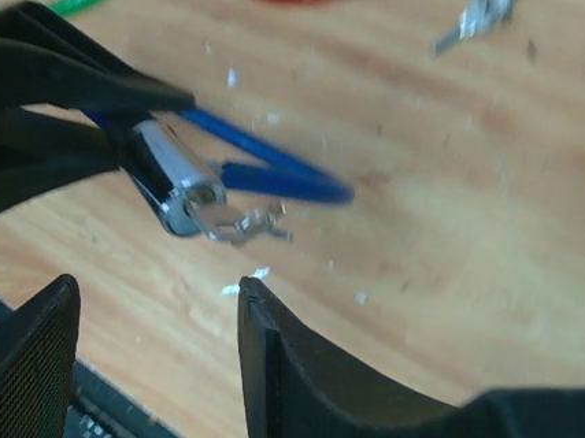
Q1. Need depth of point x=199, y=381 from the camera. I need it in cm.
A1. 38.1 centimeters, roughly.

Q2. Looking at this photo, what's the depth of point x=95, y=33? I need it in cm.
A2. Point x=95, y=33 sits about 42.5 centimeters away.

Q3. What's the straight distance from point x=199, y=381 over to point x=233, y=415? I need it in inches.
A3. I get 1.2 inches.

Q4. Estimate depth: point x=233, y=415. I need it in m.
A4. I'd estimate 0.374 meters.

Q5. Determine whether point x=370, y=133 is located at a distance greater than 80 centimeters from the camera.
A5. No

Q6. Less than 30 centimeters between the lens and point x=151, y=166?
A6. Yes

